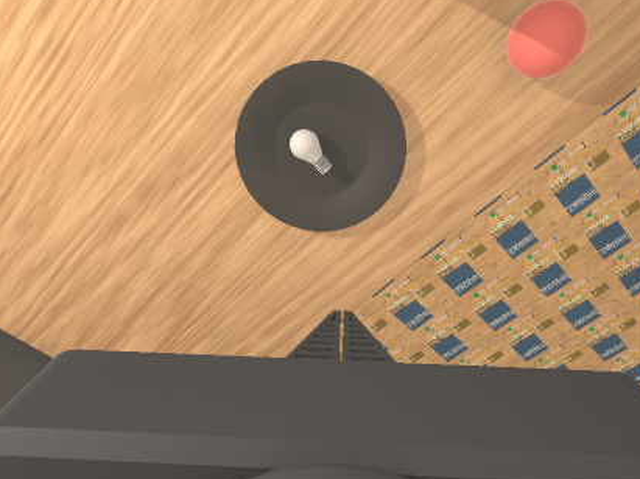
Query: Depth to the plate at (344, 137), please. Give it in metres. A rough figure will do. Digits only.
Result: 0.42
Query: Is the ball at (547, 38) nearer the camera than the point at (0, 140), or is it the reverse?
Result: ball at (547, 38)
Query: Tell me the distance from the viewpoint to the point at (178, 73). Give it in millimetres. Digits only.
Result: 400
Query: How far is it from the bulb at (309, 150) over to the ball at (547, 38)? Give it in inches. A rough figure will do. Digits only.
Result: 9
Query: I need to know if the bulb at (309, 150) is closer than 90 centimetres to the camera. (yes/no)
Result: yes
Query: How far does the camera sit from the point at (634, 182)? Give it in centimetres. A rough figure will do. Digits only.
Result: 130
